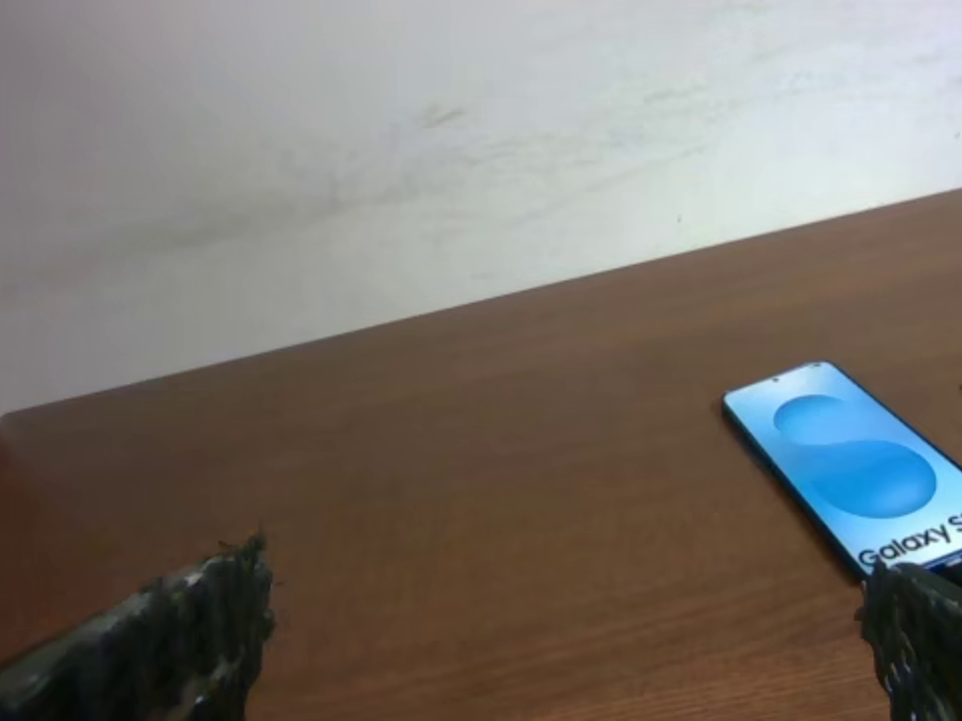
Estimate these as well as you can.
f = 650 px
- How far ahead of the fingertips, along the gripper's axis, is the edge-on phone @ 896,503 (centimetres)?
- approx. 17.3 cm
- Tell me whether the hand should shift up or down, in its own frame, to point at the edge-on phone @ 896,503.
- down
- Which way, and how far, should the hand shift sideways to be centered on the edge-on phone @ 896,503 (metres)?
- right 0.149 m
